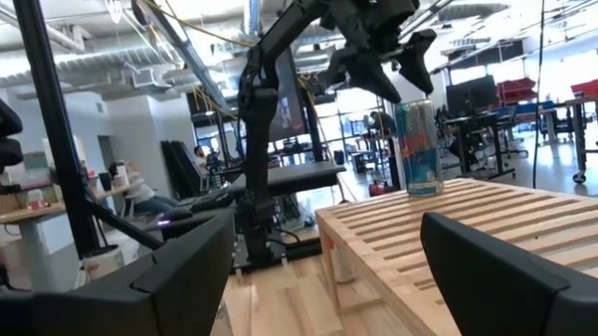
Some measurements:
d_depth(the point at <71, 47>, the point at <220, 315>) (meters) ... 3.5
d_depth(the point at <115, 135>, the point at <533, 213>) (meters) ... 4.8
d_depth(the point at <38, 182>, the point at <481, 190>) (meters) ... 2.0
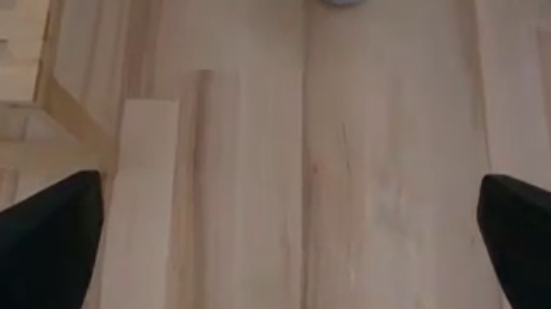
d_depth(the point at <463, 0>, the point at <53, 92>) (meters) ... 0.2
